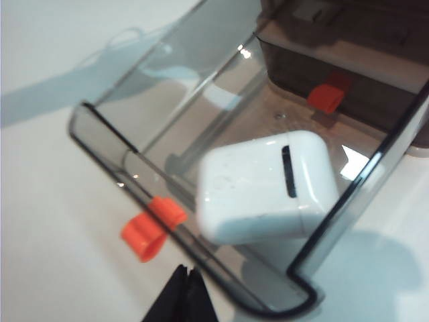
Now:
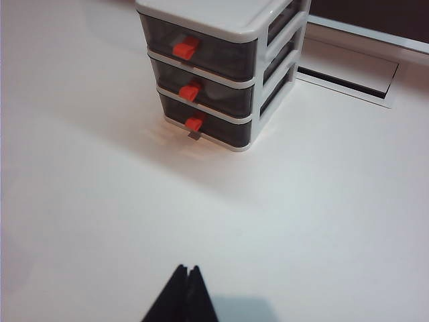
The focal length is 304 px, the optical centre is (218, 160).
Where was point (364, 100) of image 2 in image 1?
out of view
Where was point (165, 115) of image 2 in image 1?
[271, 82]
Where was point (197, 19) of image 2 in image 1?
out of view
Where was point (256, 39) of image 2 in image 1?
out of view
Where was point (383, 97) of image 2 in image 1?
out of view
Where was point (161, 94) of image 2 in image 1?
[263, 42]
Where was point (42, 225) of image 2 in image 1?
[78, 266]
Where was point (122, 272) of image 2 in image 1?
out of view
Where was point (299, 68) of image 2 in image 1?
out of view
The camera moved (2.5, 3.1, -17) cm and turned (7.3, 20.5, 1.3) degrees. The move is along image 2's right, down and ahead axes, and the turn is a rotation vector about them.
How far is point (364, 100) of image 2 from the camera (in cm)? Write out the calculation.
In image 1: out of view, so can't triangulate
Depth: about 42.3 cm
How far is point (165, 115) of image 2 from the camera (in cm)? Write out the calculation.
In image 1: (271, 82)
Lens distortion: small
Without the rotation = (271, 82) rotated by (-7.3, -20.5, -1.3) degrees = (160, 122)
Shift in y = 122 - 115 = 7 px, too small to triangulate
Depth: about 40.8 cm
